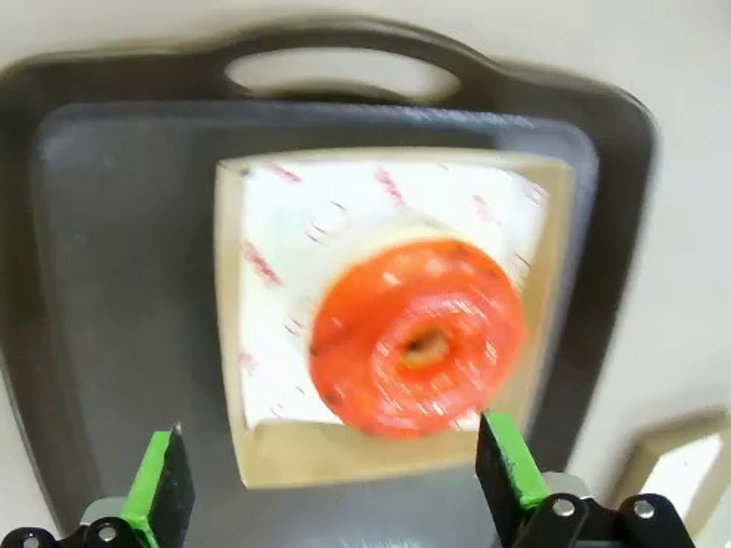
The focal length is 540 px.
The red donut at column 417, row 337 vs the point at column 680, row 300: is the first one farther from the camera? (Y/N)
N
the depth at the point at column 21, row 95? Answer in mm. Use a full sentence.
The point at column 21, row 95 has a depth from the camera of 170 millimetres.
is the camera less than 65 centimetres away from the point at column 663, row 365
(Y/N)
Y
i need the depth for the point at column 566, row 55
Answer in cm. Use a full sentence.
Seen from the camera, the point at column 566, row 55 lies at a depth of 23.0 centimetres.
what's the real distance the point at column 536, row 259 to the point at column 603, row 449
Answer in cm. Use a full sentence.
The point at column 536, row 259 and the point at column 603, row 449 sit about 20.3 centimetres from each other.
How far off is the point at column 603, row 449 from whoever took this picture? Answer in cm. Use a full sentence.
Seen from the camera, the point at column 603, row 449 lies at a depth of 34.4 centimetres.
